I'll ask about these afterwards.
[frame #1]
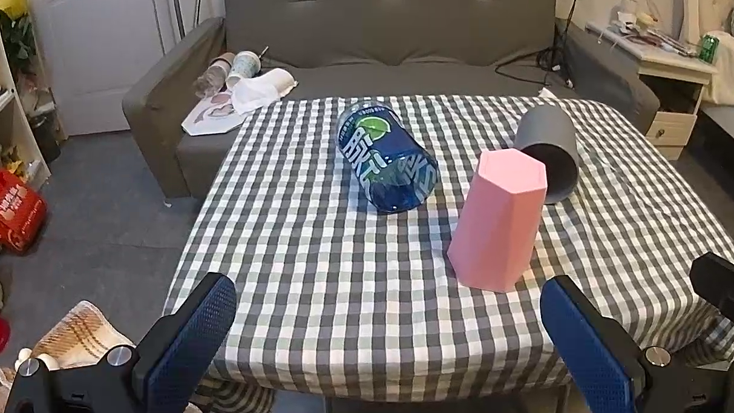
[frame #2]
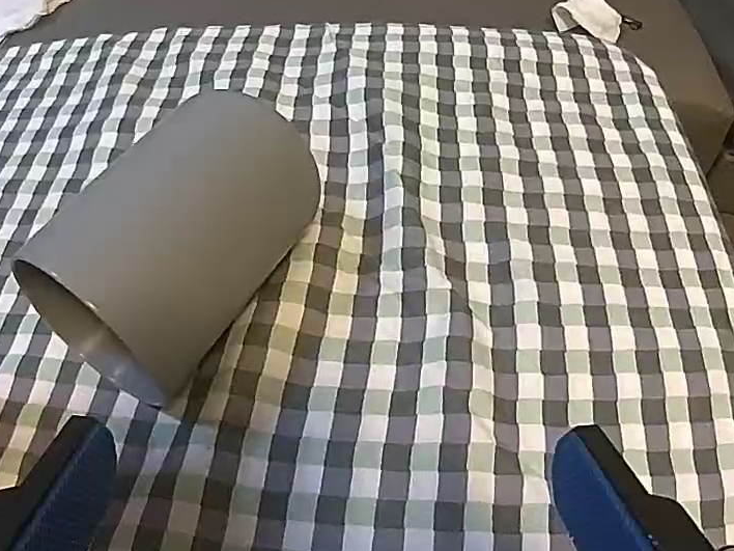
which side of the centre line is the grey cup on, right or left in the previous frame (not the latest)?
right
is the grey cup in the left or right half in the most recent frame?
left
